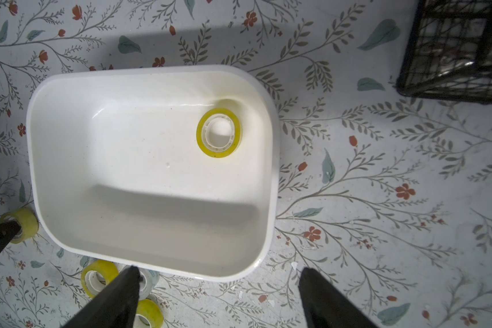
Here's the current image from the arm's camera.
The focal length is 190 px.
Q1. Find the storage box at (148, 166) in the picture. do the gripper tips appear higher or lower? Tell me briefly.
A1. In the picture, the gripper tips appear lower than the storage box at (148, 166).

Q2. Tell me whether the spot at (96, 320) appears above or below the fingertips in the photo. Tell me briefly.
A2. The spot at (96, 320) appears below the fingertips in the photo.

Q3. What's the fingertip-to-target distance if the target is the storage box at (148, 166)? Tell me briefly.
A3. Distance from the claw tips to the storage box at (148, 166) is estimated at 0.176 metres.

